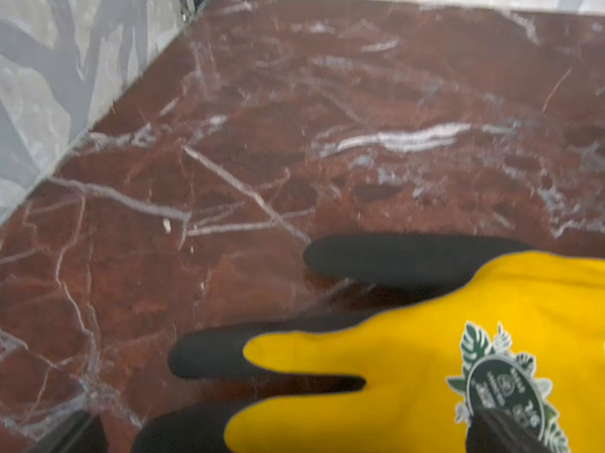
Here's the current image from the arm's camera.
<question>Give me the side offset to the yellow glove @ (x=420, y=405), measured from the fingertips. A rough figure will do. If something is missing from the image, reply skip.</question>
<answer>right 2 inches</answer>
